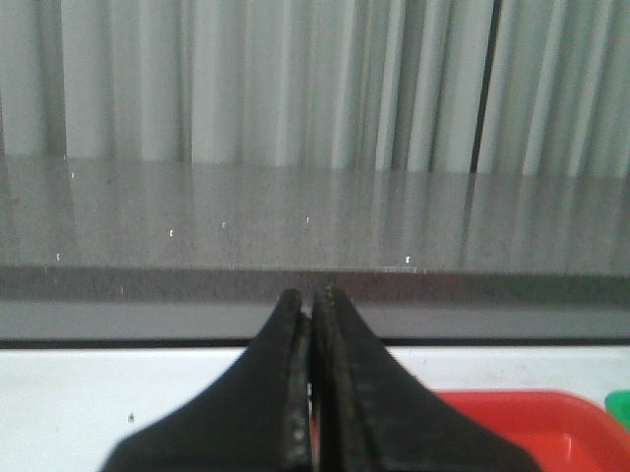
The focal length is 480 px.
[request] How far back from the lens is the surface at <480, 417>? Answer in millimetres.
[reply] I'd say 426 mm.
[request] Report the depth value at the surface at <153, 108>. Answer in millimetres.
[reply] 1073 mm, roughly.
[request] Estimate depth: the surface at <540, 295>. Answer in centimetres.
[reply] 56.1 cm.
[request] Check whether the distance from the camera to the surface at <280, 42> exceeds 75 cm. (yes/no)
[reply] yes
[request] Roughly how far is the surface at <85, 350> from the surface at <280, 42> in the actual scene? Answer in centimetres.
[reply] Straight line: 77.0 cm.
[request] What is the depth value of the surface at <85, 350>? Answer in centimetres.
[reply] Approximately 53.1 cm.
